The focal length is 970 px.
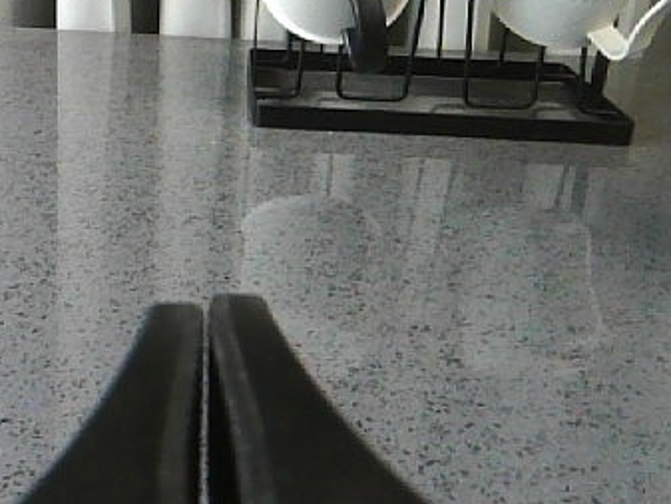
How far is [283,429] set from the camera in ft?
0.275

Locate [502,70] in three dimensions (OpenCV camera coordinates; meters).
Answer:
(0.116, -0.126, 0.683)

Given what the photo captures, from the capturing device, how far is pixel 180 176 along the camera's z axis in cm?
49.4

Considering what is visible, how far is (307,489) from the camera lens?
7.7 centimetres

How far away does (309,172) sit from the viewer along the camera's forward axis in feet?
1.685

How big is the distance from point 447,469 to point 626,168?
0.976 feet

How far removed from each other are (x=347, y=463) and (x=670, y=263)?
401mm

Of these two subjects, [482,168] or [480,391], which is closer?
[480,391]

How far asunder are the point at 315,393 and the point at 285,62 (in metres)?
0.599

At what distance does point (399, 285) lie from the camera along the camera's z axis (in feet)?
1.351

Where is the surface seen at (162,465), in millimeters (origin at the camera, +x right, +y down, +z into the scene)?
(-14, 17, 79)

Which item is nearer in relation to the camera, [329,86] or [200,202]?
[200,202]

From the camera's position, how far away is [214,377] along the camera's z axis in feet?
0.323

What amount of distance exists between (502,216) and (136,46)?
34.6cm

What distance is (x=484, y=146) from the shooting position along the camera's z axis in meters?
0.572

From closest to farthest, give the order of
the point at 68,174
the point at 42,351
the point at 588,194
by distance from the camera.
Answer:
the point at 42,351 → the point at 68,174 → the point at 588,194

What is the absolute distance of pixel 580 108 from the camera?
628 millimetres

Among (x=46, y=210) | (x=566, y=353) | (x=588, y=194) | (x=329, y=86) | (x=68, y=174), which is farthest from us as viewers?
(x=329, y=86)

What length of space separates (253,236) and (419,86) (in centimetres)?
25.7

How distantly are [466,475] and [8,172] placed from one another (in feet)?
0.932

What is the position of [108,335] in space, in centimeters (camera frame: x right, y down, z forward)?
(-8.3, 3.1, 35.7)

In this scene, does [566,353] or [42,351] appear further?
[566,353]

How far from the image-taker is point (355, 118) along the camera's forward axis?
573 mm
